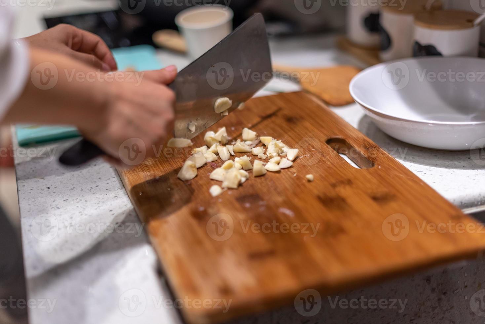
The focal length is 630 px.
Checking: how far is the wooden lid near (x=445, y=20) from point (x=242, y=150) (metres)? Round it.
0.36 m
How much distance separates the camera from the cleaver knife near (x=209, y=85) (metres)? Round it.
0.77 m
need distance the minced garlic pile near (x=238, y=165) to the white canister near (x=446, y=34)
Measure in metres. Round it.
0.36 m
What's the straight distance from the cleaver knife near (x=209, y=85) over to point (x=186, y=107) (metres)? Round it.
0.04 m
